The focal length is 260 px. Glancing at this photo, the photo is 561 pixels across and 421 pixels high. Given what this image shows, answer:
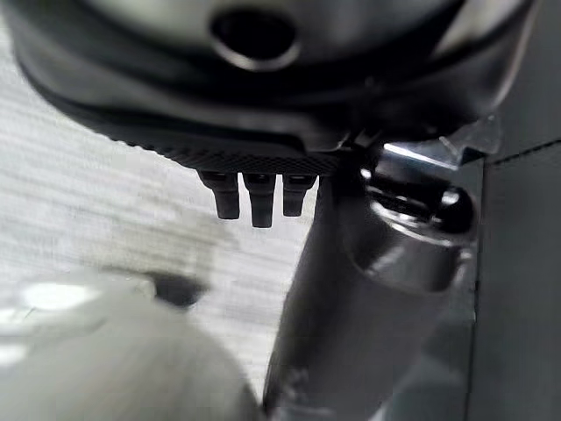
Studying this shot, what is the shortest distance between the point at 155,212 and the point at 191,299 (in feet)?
0.654

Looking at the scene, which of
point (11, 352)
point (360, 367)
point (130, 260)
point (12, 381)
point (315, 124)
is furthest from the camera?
point (130, 260)

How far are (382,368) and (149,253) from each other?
0.567 metres

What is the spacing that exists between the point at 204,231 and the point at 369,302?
1.847 ft

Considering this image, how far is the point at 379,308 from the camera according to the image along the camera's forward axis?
76mm

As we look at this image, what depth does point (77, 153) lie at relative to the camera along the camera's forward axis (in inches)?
20.58

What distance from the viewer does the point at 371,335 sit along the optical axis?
81 millimetres

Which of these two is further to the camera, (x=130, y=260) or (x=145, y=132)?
(x=130, y=260)

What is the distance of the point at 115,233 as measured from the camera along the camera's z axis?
532mm

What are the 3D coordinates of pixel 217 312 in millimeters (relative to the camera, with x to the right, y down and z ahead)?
(-165, 201, 584)

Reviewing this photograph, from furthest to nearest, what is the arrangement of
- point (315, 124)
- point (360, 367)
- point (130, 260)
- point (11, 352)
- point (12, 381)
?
1. point (130, 260)
2. point (11, 352)
3. point (12, 381)
4. point (360, 367)
5. point (315, 124)

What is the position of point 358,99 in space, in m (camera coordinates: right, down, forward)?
(0.013, -0.024, 0.053)

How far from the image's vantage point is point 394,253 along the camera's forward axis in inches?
2.73

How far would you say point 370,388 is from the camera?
9.3 cm

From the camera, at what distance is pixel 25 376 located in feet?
0.494

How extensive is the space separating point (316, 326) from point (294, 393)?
3.6 cm

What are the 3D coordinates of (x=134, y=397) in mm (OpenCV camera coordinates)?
(-88, 98, 148)

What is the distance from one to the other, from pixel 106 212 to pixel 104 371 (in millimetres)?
462

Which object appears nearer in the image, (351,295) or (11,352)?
(351,295)

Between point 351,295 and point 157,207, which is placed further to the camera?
point 157,207

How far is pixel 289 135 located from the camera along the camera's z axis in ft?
0.203

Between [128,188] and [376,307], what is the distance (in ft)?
1.982

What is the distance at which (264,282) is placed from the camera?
2.059 ft
